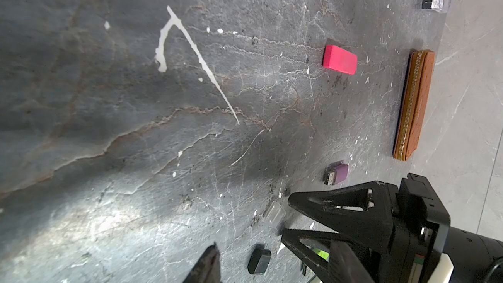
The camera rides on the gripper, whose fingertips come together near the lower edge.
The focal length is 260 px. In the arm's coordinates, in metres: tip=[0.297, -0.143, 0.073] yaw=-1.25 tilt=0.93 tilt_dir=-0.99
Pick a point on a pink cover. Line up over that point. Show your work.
Pink cover: pixel (340, 58)
Where the gripper would land: (181, 201)
Gap right in the image: about 0.150 m
Gap up in the image: about 0.060 m
Image right, in the arm's axes = (cos(yaw), sin(yaw)) = (cos(-1.25), sin(-1.25)) = (0.315, -0.949)
Image up, in the arm's axes = (-sin(yaw), cos(yaw)) = (0.949, 0.315)
Move = gap right * image right + gap up * image up = 0.150 * (0.315, -0.949) + 0.060 * (0.949, 0.315) = (0.104, -0.123) m
Goal = tip + move = (0.297, -0.143) + (0.104, -0.123) = (0.401, -0.266) m
Length of the move = sqrt(0.104^2 + (-0.123)^2) = 0.161 m
Already lined up (within 0.02 m)? 0.161 >= 0.02, so no
